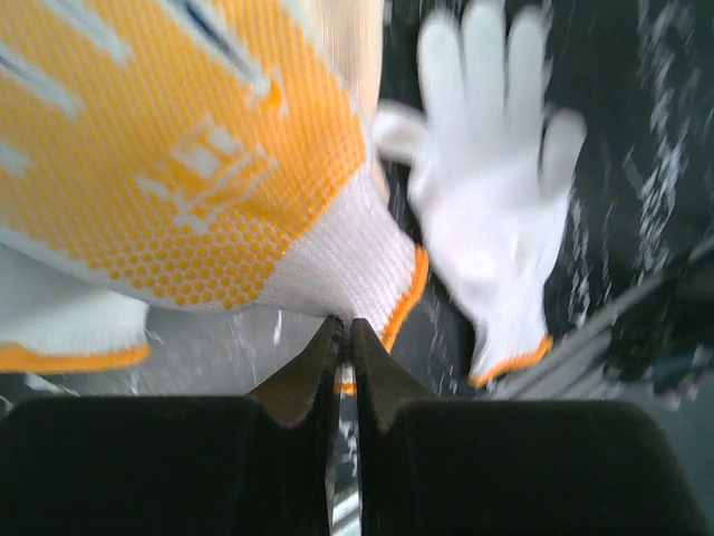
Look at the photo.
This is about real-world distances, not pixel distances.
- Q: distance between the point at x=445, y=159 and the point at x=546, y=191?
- approx. 90 millimeters
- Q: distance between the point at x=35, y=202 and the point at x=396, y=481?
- approx. 152 millimeters
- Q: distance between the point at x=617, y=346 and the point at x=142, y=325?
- approx. 392 millimeters
